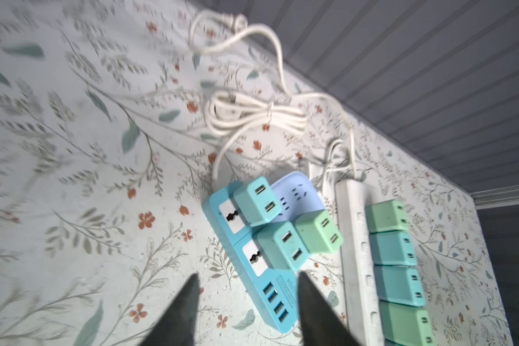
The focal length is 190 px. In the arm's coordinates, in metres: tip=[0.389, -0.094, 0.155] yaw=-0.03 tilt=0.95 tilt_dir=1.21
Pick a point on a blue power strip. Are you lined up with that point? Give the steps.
Blue power strip: pixel (271, 285)
Going straight down, the gripper lands at: (192, 273)
Error right in the image ~ 0.081 m
Error up in the image ~ -0.012 m
Image right, in the arm's axes = (cos(yaw), sin(yaw)) = (cos(-0.03), sin(-0.03)) = (1.000, -0.030)
Image up, in the arm's axes = (-sin(yaw), cos(yaw)) = (0.030, 1.000)
Move = error right * image right + error up * image up = 0.081 * (1.000, -0.030) + (-0.012) * (0.030, 1.000) = (0.081, -0.014) m
Goal = tip + move = (0.389, -0.094) + (0.081, -0.014) = (0.470, -0.108) m
Distance to move = sqrt(0.081**2 + (-0.014)**2) = 0.082 m
Lined up (within 0.02 m)? 0.082 >= 0.02, so no
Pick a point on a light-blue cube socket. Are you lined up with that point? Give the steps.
Light-blue cube socket: pixel (285, 251)
Going straight down, the gripper lands at: (192, 273)
Error right in the image ~ 0.068 m
Error up in the image ~ 0.018 m
Image right, in the arm's axes = (cos(yaw), sin(yaw)) = (cos(-0.03), sin(-0.03)) = (1.000, -0.030)
Image up, in the arm's axes = (-sin(yaw), cos(yaw)) = (0.030, 1.000)
Move = error right * image right + error up * image up = 0.068 * (1.000, -0.030) + 0.018 * (0.030, 1.000) = (0.069, 0.016) m
Goal = tip + move = (0.389, -0.094) + (0.069, 0.016) = (0.458, -0.078) m
Distance to move = sqrt(0.069**2 + 0.016**2) = 0.071 m
Lined up (within 0.02 m)? 0.071 >= 0.02, so no
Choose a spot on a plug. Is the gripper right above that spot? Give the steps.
Plug: pixel (387, 214)
Going straight down, the gripper lands at: (192, 273)
Error right in the image ~ 0.260 m
Error up in the image ~ 0.069 m
Image right, in the arm's axes = (cos(yaw), sin(yaw)) = (cos(-0.03), sin(-0.03)) = (1.000, -0.030)
Image up, in the arm's axes = (-sin(yaw), cos(yaw)) = (0.030, 1.000)
Move = error right * image right + error up * image up = 0.260 * (1.000, -0.030) + 0.069 * (0.030, 1.000) = (0.262, 0.061) m
Goal = tip + move = (0.389, -0.094) + (0.262, 0.061) = (0.651, -0.033) m
Distance to move = sqrt(0.262**2 + 0.061**2) = 0.269 m
Lined up (within 0.02 m)? 0.269 >= 0.02, so no
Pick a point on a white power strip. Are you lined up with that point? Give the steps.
White power strip: pixel (356, 195)
Going straight down, the gripper lands at: (192, 273)
Error right in the image ~ 0.247 m
Error up in the image ~ 0.103 m
Image right, in the arm's axes = (cos(yaw), sin(yaw)) = (cos(-0.03), sin(-0.03)) = (1.000, -0.030)
Image up, in the arm's axes = (-sin(yaw), cos(yaw)) = (0.030, 1.000)
Move = error right * image right + error up * image up = 0.247 * (1.000, -0.030) + 0.103 * (0.030, 1.000) = (0.250, 0.096) m
Goal = tip + move = (0.389, -0.094) + (0.250, 0.096) = (0.639, 0.002) m
Distance to move = sqrt(0.250**2 + 0.096**2) = 0.268 m
Lined up (within 0.02 m)? 0.268 >= 0.02, so no
